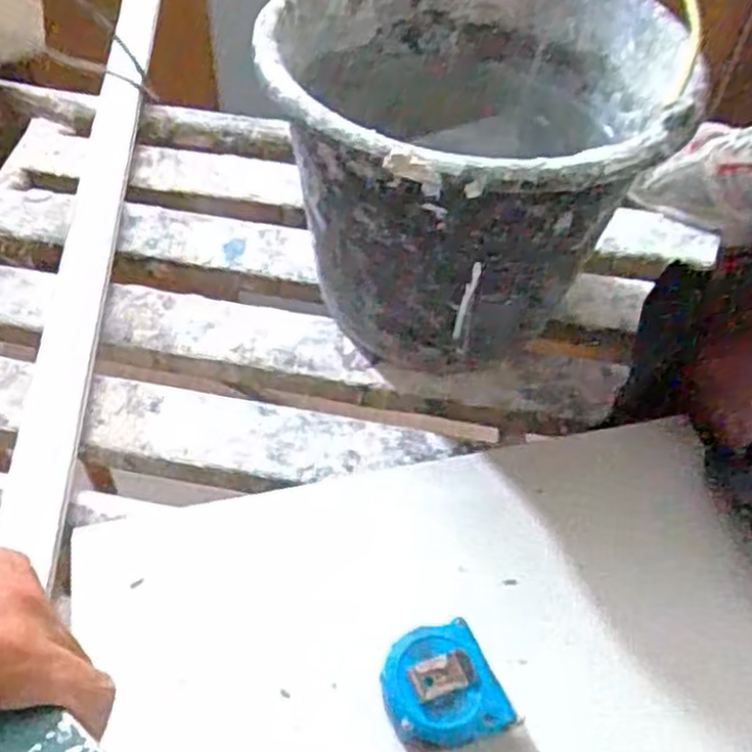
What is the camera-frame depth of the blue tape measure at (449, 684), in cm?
44.7
